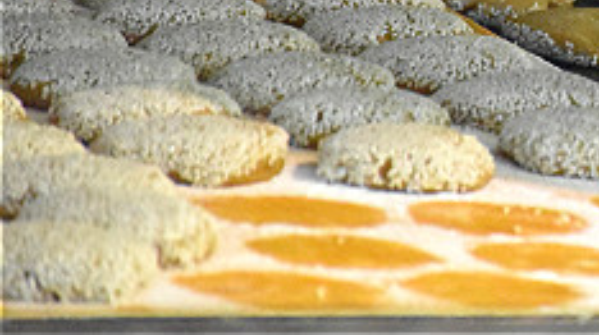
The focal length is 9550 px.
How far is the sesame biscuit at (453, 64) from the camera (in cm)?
454.2
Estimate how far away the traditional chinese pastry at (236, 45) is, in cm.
438.8
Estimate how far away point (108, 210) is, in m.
3.92
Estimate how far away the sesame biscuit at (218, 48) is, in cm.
438.8
